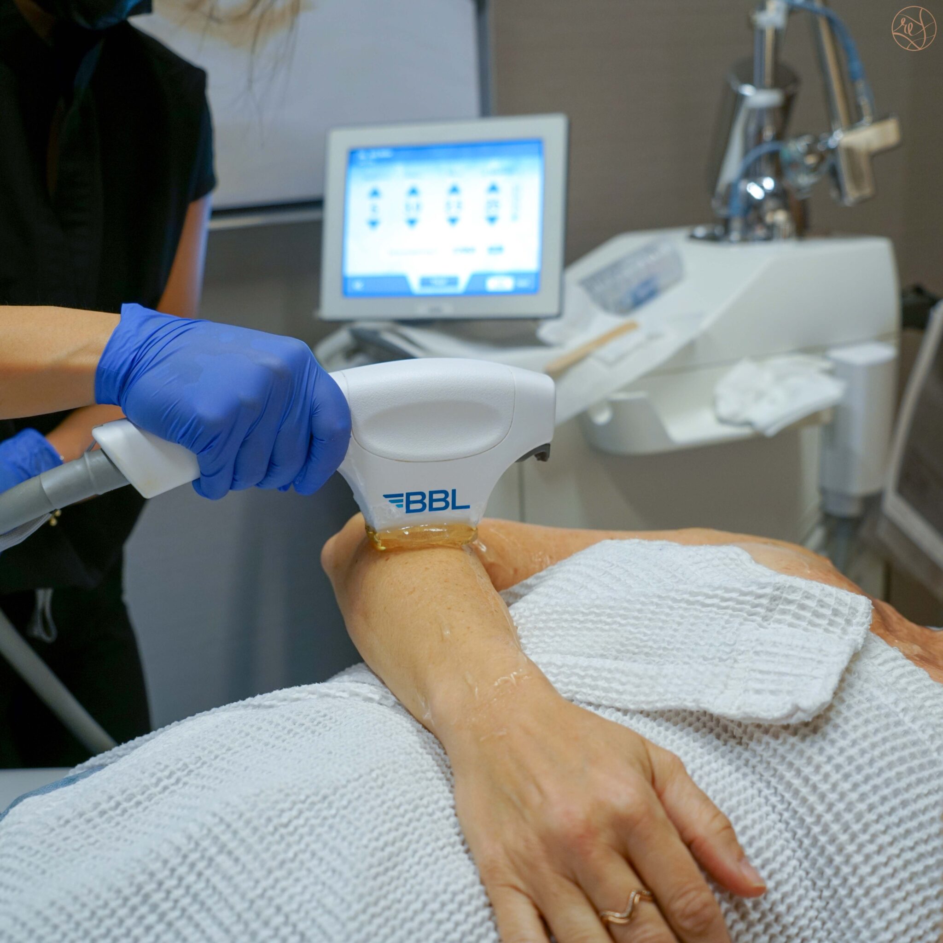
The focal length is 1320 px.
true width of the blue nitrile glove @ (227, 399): 96 millimetres
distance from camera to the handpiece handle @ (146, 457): 704 millimetres
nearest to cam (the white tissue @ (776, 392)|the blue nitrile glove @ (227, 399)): the blue nitrile glove
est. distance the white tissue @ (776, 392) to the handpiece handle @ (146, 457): 643 millimetres
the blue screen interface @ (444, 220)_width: 183 millimetres
